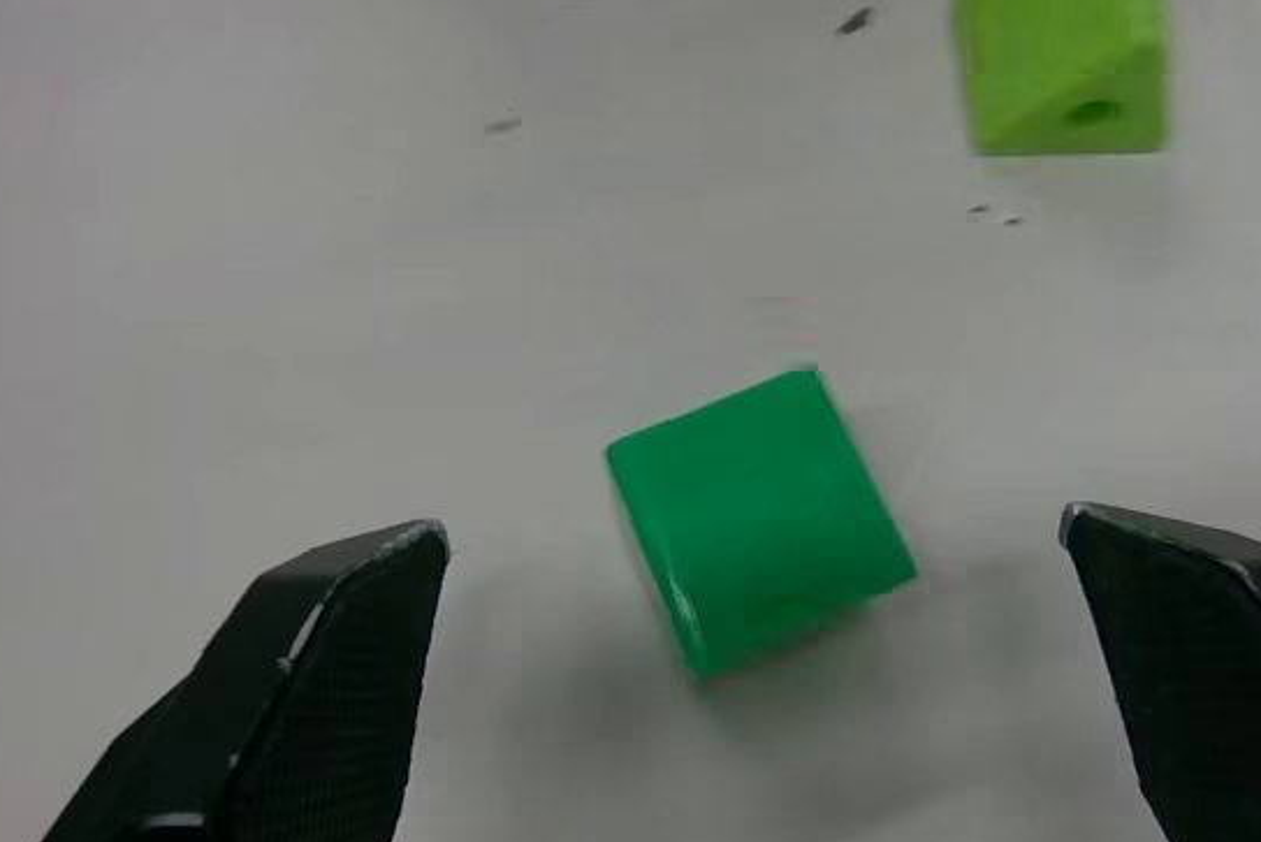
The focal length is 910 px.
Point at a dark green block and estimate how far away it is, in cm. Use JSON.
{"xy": [756, 516], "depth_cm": 11.0}
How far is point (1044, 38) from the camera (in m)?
0.139
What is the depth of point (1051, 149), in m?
0.147
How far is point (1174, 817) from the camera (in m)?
0.082
